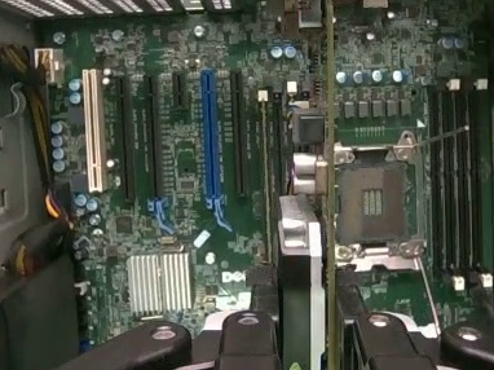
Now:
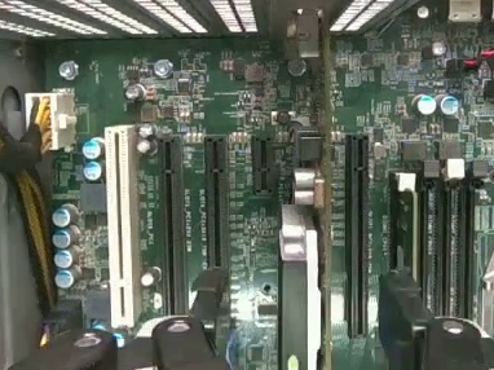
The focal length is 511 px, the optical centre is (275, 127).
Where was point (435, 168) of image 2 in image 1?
[279, 88]
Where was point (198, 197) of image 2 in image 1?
[141, 114]
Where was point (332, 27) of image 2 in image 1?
[216, 8]
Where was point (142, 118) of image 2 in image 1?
[105, 66]
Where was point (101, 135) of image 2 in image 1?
[80, 76]
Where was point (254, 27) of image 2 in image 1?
[168, 7]
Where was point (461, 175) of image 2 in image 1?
[294, 91]
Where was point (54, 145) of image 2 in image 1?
[52, 79]
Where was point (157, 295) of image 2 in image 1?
[117, 178]
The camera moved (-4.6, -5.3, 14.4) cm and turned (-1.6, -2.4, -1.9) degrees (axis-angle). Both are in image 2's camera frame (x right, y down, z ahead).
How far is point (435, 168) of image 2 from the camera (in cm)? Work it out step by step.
Match in image 1: (279, 88)
Lens distortion: small
Without the rotation = (279, 88) rotated by (1.6, 2.4, 1.9) degrees = (302, 74)
Parallax in x = 302 - 435 = -133 px
Pixels from centre = 302 - 275 = 27 px
Depth = (focal length * move right - pixels from centre * move ahead) / parallax = (511 * (-4.6) - 27 * 14.4) / (-133) = (-2350.6 - 388.8) / (-133) = -2739.4 / (-133) = 20.6 cm
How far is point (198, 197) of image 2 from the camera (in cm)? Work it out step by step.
Match in image 1: (141, 114)
Lens distortion: small
Without the rotation = (141, 114) rotated by (1.6, 2.4, 1.9) degrees = (164, 96)
Parallax in y = 96 - 197 = -101 px
Pixels from centre = 96 - 127 = -31 px
Depth = (focal length * move down - pixels from centre * move ahead) / parallax = (511 * (-5.3) - (-31) * 14.4) / (-101) = (-2708.3 - (-446.4)) / (-101) = -2261.9 / (-101) = 22.4 cm
